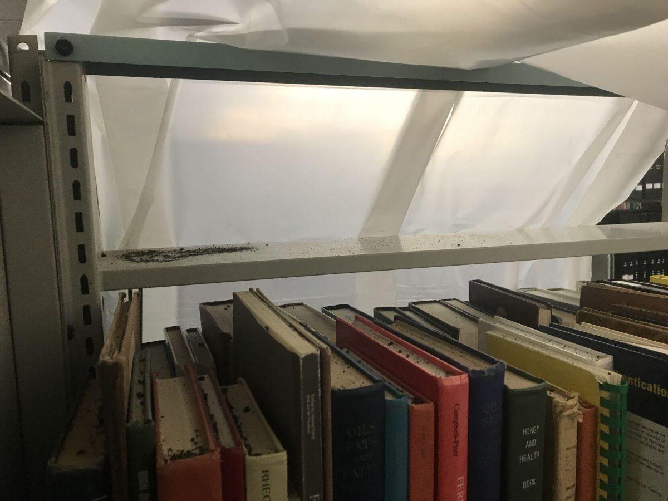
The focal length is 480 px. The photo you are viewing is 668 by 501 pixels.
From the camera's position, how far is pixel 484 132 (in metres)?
1.16

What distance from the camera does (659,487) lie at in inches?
25.4

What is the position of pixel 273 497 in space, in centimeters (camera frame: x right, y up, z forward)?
(-6, -24, 47)

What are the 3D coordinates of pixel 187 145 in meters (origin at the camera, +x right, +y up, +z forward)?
(-0.29, 0.21, 0.95)

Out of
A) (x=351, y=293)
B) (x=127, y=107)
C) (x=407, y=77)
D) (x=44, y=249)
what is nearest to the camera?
(x=44, y=249)

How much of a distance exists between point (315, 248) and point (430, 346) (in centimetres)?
23

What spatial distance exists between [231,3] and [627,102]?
1.05 m

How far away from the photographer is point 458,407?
56cm

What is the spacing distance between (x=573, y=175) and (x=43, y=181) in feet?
3.97

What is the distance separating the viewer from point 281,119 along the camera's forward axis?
99cm

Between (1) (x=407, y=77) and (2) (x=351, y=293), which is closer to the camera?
(1) (x=407, y=77)

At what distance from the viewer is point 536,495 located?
61cm

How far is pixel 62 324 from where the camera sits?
576 millimetres

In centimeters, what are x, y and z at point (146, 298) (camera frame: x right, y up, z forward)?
(-41, -10, 104)

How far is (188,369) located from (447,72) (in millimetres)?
546

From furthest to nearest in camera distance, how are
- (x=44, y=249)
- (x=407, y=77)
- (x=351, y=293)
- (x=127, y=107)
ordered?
1. (x=351, y=293)
2. (x=127, y=107)
3. (x=407, y=77)
4. (x=44, y=249)

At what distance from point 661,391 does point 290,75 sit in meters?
0.65

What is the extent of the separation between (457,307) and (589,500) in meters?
0.37

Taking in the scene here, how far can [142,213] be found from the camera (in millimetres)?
932

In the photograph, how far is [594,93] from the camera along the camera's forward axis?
0.86m

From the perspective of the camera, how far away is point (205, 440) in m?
0.46

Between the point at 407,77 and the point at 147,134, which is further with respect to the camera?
the point at 147,134

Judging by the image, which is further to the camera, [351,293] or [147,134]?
[351,293]
